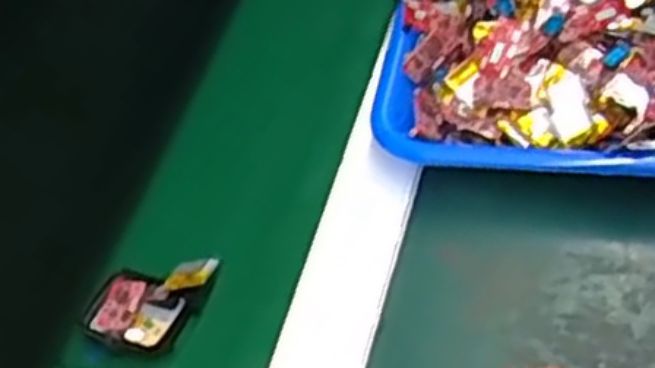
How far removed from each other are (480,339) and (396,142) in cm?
10.3

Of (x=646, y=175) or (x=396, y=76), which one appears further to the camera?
(x=396, y=76)

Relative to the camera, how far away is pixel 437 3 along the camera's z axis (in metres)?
0.555

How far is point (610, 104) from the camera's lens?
0.485 m

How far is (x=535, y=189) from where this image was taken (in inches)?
19.03

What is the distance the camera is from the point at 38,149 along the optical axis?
59.85 inches

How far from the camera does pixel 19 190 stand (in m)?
1.468

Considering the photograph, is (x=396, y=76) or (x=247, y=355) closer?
(x=247, y=355)

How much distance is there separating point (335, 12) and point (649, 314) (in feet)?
1.078

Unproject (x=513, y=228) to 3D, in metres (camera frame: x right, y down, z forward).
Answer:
(0.088, 0.021, 0.486)

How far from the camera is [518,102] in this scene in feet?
1.641

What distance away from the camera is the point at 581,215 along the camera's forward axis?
479 mm

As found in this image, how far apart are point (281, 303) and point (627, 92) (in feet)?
0.627

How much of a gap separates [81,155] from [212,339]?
1.143 meters

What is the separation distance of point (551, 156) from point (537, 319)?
3.02 inches

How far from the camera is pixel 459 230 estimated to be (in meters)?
0.489

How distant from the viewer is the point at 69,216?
1.504m

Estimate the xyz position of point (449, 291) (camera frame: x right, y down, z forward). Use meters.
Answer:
(0.057, 0.050, 0.479)

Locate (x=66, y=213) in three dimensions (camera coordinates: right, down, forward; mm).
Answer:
(-357, 42, 1505)

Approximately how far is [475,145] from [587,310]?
95mm
